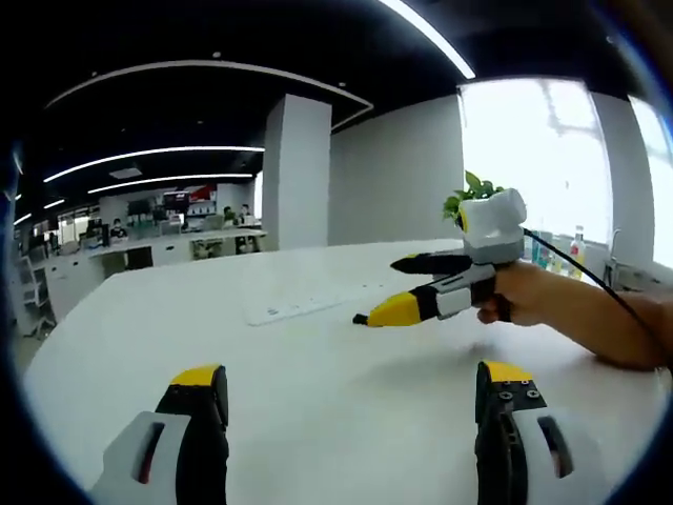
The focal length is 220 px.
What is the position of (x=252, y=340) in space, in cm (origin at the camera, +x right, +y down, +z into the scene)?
(-10.9, 9.0, 23.2)

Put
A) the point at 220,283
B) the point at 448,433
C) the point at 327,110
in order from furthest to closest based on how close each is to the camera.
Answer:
the point at 327,110 > the point at 220,283 > the point at 448,433

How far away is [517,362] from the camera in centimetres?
17.5

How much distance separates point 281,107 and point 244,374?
3.169m

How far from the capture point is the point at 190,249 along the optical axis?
1.580m

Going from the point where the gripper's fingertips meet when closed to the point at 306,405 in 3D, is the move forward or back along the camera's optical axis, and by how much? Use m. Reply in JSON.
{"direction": "forward", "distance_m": 0.022}

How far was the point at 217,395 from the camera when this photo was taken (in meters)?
0.072

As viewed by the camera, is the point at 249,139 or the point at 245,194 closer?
the point at 249,139

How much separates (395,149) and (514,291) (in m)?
3.025

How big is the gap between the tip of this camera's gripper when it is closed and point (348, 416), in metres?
0.065

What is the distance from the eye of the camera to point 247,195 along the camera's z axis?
4861mm

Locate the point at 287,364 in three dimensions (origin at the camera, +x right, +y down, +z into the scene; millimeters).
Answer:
(-57, 98, 196)

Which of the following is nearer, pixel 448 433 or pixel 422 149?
pixel 448 433

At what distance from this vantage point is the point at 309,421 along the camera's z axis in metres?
0.130

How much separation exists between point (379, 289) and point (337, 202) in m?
3.476

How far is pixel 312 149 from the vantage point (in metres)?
2.631

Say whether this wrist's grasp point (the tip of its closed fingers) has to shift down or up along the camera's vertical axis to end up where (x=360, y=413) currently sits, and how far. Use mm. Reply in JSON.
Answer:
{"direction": "down", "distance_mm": 63}

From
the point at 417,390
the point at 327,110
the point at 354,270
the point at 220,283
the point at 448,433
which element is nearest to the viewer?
the point at 448,433

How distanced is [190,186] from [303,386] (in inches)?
228.79

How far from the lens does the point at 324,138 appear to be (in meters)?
2.724

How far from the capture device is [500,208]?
17.3 centimetres

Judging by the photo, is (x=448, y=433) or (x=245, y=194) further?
(x=245, y=194)

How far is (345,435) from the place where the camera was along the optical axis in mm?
119

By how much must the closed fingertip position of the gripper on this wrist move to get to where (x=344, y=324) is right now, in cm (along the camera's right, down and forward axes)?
(0.0, 3.0, 16.1)

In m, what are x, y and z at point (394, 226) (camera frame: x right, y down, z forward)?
(0.645, -0.486, 2.884)

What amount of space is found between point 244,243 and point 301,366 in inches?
117.45

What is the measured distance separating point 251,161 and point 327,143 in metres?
2.731
